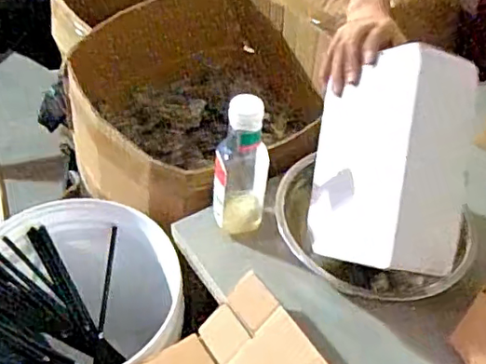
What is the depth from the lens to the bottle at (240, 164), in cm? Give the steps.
Edges: (247, 92), (236, 236)
Physical size parallel to the image plane ≈ 18.3 cm
Apparent size = √((247 − 236)² + (236 − 92)²) = 144 px
Focal length ≈ 570 px
Distance = focal length × physical size ÷ apparent size = 570 × 18.3 ÷ 144 = 72.4 cm
